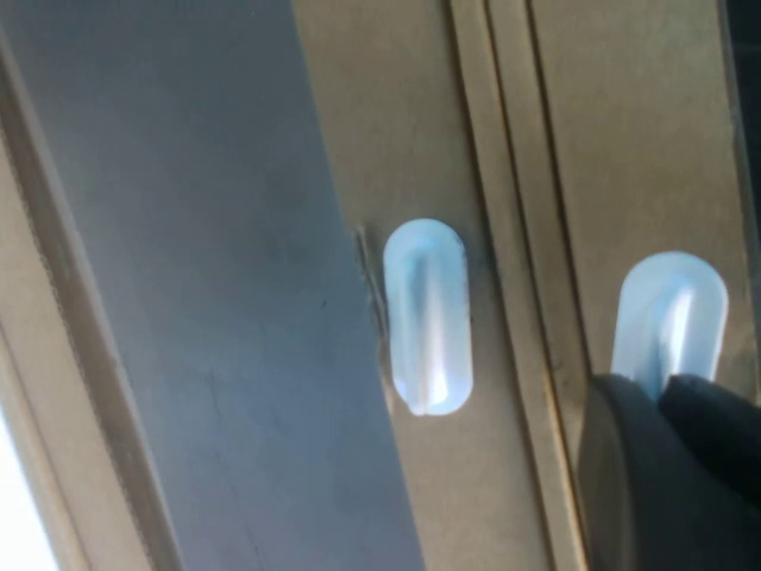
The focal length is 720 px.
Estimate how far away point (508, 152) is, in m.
0.132
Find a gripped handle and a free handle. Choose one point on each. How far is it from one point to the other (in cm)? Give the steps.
Gripped handle: at (668, 314), depth ≈ 11.9 cm
Free handle: at (428, 314), depth ≈ 14.1 cm
Offset in the image plane ≈ 3.8 cm
Depth offset = 14.1 - 11.9 = 2.2 cm
Distance = sqrt(offset in the image plane^2 + depth offset^2) = sqrt(3.8^2 + 2.2^2) = 4.4 cm
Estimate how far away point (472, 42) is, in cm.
12.9
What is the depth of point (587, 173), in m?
0.127
